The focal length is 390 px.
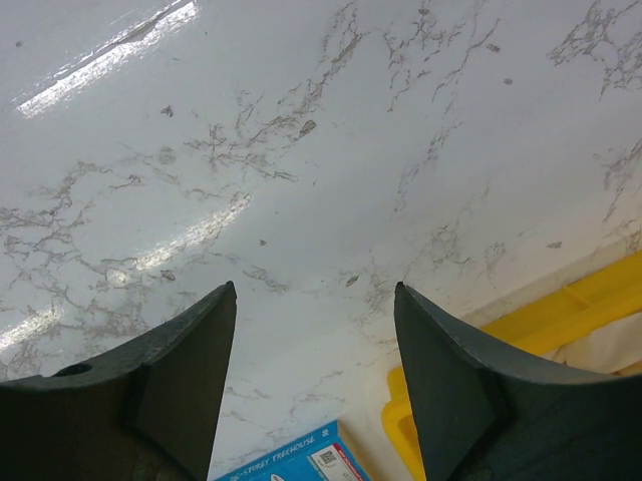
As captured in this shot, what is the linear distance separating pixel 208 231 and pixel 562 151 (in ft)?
0.940

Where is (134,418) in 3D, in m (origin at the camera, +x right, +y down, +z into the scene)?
(-0.033, 0.032, 0.069)

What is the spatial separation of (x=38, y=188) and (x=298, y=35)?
0.733 feet

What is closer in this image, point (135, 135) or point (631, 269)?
point (135, 135)

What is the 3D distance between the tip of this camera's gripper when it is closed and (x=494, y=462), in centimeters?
8.8

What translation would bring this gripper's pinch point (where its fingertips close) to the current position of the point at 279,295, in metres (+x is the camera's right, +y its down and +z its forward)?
(-0.032, 0.025, 0.181)

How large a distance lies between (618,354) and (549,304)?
0.204 ft

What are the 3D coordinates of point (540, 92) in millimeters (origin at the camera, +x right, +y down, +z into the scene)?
(166, -111, 291)

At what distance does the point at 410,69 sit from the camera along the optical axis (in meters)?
0.281

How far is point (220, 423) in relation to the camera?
368mm

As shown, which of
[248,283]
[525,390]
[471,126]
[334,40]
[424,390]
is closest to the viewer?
[525,390]

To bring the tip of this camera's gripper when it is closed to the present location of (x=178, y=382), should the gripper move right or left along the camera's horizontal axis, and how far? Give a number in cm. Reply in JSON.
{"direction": "left", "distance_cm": 3.1}

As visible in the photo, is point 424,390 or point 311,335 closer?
point 424,390

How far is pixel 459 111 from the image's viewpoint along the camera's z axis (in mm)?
292

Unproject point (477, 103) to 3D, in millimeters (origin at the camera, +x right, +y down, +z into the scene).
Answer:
(119, -103, 291)

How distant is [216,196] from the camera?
302 millimetres

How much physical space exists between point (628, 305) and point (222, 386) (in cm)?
29.6

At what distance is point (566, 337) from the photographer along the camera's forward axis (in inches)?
11.21

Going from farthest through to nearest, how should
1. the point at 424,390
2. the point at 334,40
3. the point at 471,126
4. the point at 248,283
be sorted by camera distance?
the point at 248,283, the point at 471,126, the point at 334,40, the point at 424,390

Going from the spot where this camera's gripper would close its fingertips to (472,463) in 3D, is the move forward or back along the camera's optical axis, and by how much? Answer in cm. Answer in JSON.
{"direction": "back", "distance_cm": 7.1}

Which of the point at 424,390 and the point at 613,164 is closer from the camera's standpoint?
the point at 424,390

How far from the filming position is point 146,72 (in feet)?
0.892

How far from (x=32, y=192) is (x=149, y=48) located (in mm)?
141

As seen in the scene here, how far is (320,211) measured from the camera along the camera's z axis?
310mm

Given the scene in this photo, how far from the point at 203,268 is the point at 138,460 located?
0.840 ft

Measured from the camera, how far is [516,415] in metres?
0.060

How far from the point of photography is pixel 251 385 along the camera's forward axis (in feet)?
1.171
